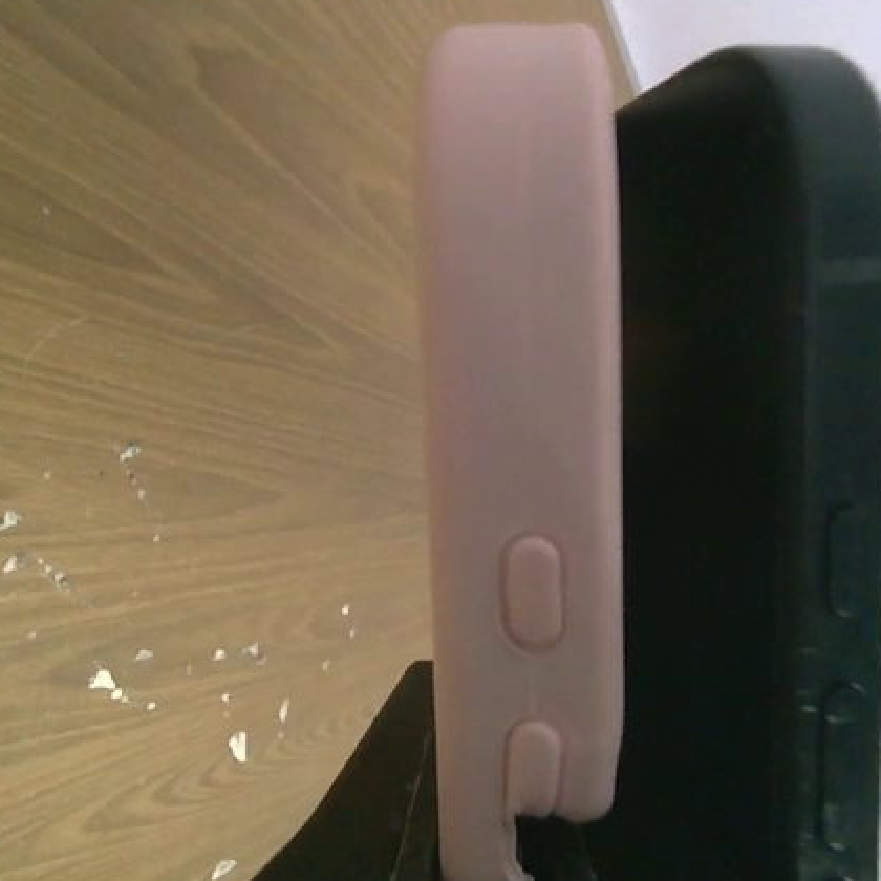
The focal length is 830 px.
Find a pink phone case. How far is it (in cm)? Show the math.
Position in the image: (519, 181)
Opposite edges: (513, 25), (535, 815)
Span in the image = √((535 − 513)² + (815 − 25)²) = 790 px
True span ≈ 5.9 cm
Distance from the camera = focal length × true span / span in the image = 830 × 5.9 / 790 = 6.2 cm
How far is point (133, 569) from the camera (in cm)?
29.5
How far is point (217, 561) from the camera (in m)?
0.339
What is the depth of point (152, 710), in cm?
32.4
